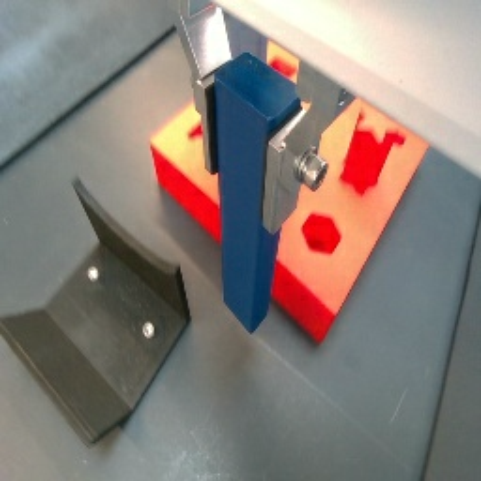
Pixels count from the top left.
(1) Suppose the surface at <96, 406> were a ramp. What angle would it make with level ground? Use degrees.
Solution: 51 deg
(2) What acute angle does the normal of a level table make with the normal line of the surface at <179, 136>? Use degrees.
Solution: 1 deg
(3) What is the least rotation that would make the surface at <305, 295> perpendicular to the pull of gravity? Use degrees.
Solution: 88 deg
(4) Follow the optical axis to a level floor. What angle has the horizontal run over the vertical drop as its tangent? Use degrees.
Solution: 35 deg
